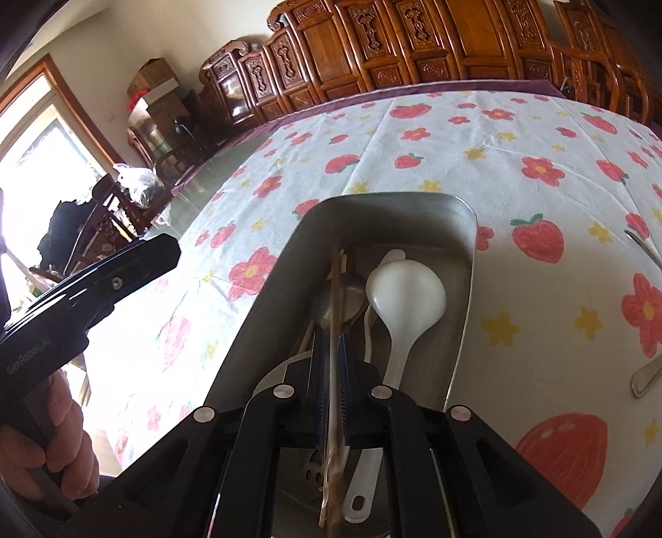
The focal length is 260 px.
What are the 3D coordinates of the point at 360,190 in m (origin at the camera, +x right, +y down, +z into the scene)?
(0.035, -0.100, 0.274)

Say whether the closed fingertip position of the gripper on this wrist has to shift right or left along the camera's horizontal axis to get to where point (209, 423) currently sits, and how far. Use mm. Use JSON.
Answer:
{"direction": "left", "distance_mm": 37}

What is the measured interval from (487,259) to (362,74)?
3.913 feet

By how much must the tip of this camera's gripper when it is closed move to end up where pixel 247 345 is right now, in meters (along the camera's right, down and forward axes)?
(-0.053, 0.005, 0.022)

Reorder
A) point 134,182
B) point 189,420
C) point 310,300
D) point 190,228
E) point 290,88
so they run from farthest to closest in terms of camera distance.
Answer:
point 134,182 → point 290,88 → point 190,228 → point 310,300 → point 189,420

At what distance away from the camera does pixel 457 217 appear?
0.14m

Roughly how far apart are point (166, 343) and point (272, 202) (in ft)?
0.79

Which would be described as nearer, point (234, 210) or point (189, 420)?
point (189, 420)

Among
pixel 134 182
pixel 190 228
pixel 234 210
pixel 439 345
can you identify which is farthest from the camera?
pixel 134 182

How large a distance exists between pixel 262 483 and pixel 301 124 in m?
0.67

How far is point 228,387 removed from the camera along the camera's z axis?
13.9 centimetres

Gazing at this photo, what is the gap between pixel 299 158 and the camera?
1.336ft

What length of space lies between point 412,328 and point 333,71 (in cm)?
131.5

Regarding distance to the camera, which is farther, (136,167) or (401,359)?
(136,167)

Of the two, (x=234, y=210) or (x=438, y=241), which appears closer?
(x=438, y=241)

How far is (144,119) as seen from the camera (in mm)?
1177

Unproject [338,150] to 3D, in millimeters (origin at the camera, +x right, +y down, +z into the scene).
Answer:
(14, -204, 366)

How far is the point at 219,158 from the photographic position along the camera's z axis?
0.73 m

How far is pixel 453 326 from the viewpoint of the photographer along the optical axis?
0.489 ft

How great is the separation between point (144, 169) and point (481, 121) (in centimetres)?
199.8

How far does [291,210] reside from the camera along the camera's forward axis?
1.015 feet

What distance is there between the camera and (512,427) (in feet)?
0.32

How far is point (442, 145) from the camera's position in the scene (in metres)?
0.27

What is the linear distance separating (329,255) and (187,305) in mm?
203

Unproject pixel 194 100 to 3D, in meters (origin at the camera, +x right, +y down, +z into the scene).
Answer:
(-1.023, -1.354, 1.370)

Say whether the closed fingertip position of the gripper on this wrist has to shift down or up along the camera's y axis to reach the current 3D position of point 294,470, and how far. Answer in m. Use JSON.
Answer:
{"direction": "down", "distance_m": 0.088}

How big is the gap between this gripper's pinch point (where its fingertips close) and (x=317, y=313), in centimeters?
5.5
